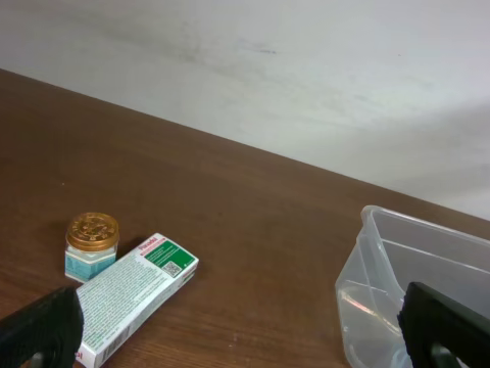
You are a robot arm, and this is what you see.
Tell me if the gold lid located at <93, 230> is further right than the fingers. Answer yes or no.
No.

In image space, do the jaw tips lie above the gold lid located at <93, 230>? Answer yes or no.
No.

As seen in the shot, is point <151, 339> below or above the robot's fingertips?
Below.

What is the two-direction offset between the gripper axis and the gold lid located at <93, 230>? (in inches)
Left: 4.8 inches, then down: 3.0 inches.

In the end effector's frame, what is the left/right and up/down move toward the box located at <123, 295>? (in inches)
Left: 3.6 inches, then down: 4.4 inches.

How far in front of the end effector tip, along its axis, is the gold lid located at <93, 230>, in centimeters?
15.1 centimeters.

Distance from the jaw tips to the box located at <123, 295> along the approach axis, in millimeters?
115 millimeters.

